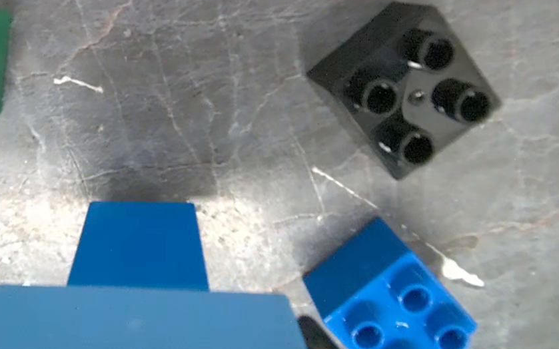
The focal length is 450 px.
Which one is closer up, the light blue oblong brick seen at [136, 329] or the dark blue brick seen at [139, 247]? Pretty sure it's the light blue oblong brick.
Which one is closer up, the black square brick seen at [407, 92] or the point at [454, 176]? Pretty sure it's the black square brick seen at [407, 92].
Which one is closer up, the point at [381, 80] or the point at [324, 225]? Pretty sure it's the point at [381, 80].
